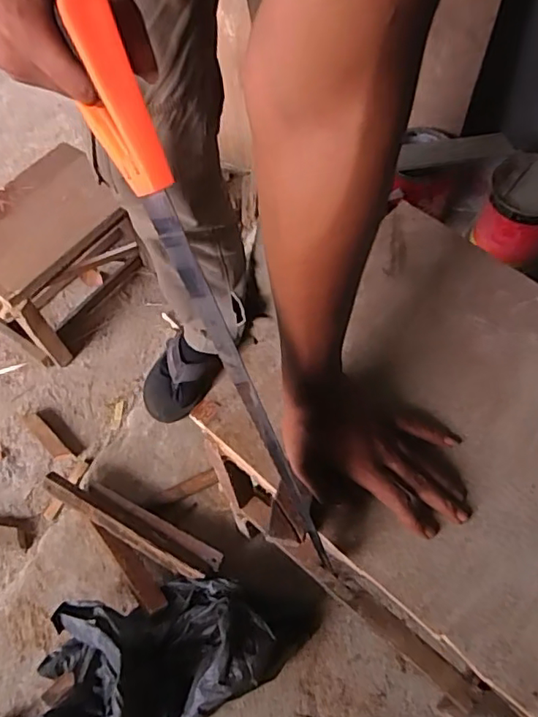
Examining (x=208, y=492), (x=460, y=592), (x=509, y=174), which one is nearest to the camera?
(x=460, y=592)

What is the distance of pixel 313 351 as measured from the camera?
392 millimetres

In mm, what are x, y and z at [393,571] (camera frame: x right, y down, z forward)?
(103, 177, 441)

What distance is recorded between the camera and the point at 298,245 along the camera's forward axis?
0.301 m

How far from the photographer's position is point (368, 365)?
1.730ft

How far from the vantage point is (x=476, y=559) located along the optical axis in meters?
0.444

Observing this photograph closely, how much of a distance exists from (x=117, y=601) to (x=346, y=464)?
0.561 metres

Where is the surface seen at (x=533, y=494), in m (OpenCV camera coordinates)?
(0.230, 0.119, 0.467)

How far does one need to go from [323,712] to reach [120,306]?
2.731 ft

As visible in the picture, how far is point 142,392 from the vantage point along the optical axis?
3.412 feet

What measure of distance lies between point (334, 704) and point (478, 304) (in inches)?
23.28

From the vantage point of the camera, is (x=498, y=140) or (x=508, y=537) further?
(x=498, y=140)

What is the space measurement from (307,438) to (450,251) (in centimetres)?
27.7

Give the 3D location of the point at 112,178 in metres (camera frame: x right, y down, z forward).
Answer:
(-0.173, -0.198, 0.628)

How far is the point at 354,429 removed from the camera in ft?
1.485

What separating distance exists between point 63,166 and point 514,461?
914 mm

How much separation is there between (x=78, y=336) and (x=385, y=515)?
82.6 cm

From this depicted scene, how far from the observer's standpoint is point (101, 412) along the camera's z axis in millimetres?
1028

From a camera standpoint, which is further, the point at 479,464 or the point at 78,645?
the point at 78,645

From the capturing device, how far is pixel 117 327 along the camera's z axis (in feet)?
3.716

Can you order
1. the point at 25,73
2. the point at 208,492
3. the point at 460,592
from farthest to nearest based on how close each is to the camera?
the point at 208,492, the point at 460,592, the point at 25,73

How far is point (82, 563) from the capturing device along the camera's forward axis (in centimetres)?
85.6

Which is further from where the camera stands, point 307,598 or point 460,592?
point 307,598
